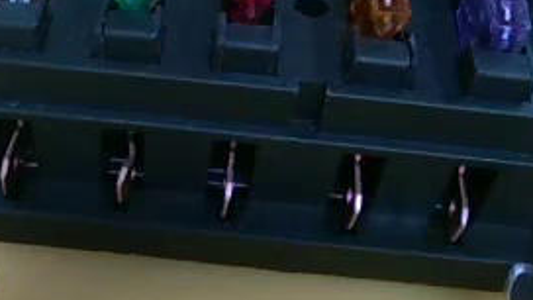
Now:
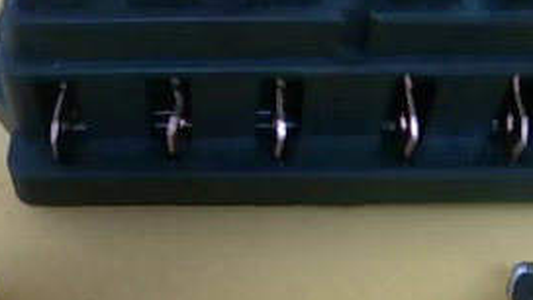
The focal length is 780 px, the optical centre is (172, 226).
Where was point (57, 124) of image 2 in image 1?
[9, 161]
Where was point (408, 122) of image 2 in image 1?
[353, 196]
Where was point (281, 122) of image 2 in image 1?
[229, 183]
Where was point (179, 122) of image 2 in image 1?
[130, 172]
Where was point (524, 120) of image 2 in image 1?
[465, 208]
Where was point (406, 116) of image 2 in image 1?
[352, 190]
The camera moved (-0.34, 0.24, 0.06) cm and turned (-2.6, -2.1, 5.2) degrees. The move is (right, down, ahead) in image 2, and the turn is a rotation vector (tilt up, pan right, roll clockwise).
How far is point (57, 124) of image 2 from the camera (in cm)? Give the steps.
Match in image 1: (9, 161)
Lens distortion: small
Corrected for the turn = (9, 161) rotated by (2.6, 2.1, -5.2) degrees = (31, 140)
Disparity in x = 31 - 57 = -26 px
Pixels from centre = 31 - 172 = -141 px
Depth = (focal length · move right - pixels from centre · move ahead) / disparity = (780 · (-0.34) - (-141) · 0.06) / (-26) = (-265.2 - (-8.46)) / (-26) = -256.74 / (-26) = 9.9 cm
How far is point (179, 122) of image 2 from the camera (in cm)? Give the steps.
Match in image 1: (130, 172)
Lens distortion: small
Corrected for the turn = (130, 172) rotated by (2.6, 2.1, -5.2) degrees = (152, 139)
Disparity in x = 152 - 179 = -27 px
Pixels from centre = 152 - 172 = -20 px
Depth = (focal length · move right - pixels from centre · move ahead) / disparity = (780 · (-0.34) - (-20) · 0.06) / (-27) = (-265.2 - (-1.2)) / (-27) = -264 / (-27) = 9.8 cm
